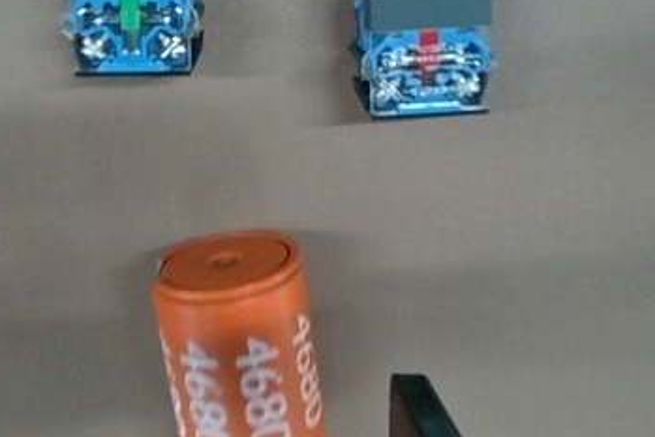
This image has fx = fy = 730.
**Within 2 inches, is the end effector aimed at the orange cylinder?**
yes

